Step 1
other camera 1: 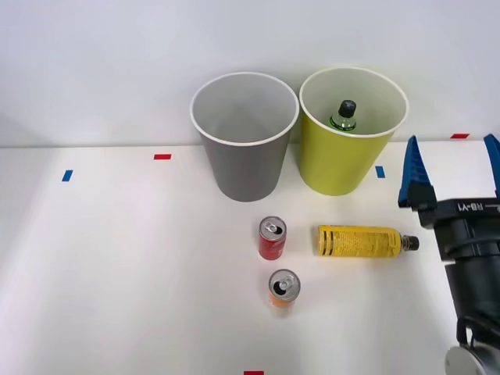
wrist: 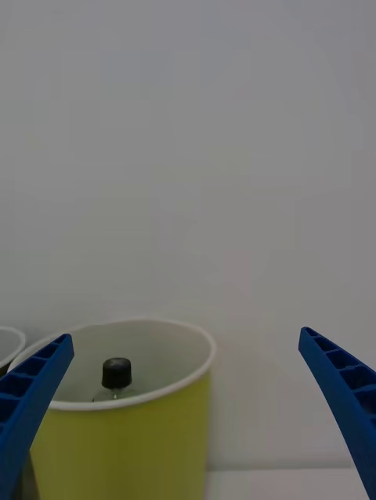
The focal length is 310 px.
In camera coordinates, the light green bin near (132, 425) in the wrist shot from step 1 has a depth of 23 centimeters.
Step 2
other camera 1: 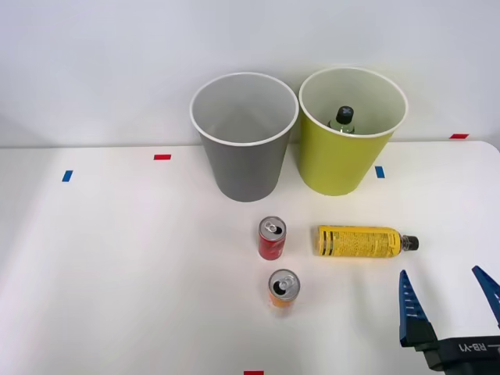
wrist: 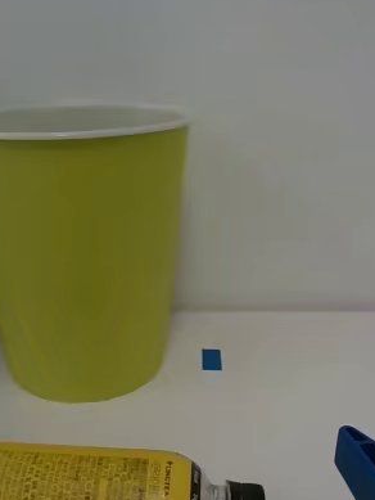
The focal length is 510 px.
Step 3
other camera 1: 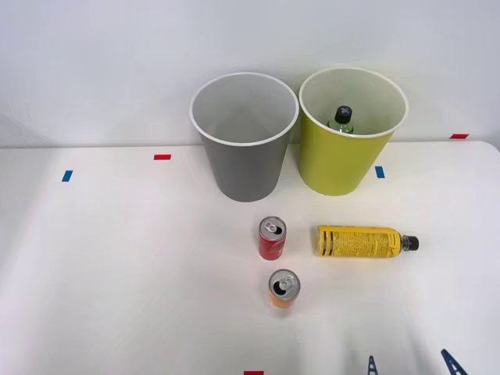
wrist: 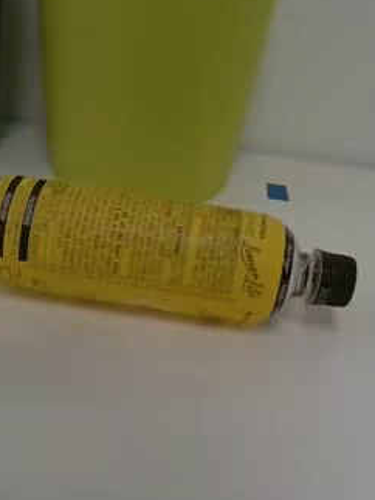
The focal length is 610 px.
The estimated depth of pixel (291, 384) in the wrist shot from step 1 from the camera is 43 centimeters.
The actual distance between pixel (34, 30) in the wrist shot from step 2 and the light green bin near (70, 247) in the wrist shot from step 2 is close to 23 centimeters.
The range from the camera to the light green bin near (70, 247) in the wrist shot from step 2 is 37 centimeters.
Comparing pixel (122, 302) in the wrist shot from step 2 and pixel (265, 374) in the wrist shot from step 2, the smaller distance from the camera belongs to pixel (122, 302) in the wrist shot from step 2.
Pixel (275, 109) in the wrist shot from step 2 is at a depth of 51 centimeters.
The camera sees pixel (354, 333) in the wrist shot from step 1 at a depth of 42 centimeters.
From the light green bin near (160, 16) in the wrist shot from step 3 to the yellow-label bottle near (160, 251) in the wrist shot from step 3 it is 18 centimeters.
